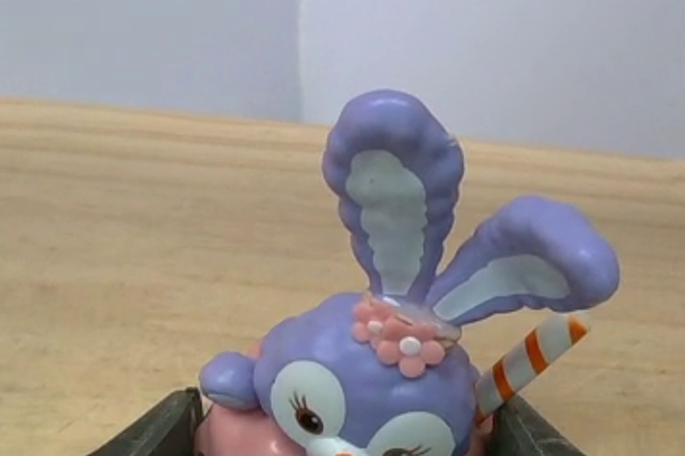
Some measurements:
you're the gripper. is the purple bunny near <366, 378> less than 6.4 cm from your fingertips? -> yes
